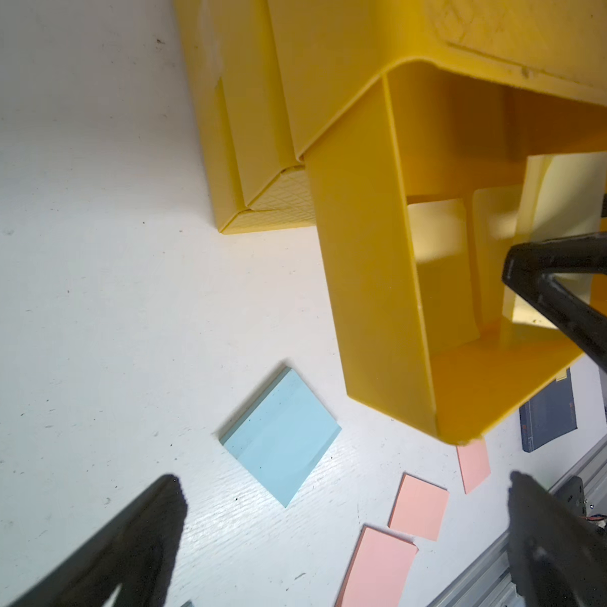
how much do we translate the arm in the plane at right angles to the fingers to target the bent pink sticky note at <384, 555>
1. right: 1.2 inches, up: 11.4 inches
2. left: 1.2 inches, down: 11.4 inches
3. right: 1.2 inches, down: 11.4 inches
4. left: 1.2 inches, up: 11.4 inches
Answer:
3
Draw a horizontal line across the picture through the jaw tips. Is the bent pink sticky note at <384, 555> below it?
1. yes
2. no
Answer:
1
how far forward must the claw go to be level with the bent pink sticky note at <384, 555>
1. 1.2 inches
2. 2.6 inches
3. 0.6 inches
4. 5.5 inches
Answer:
4
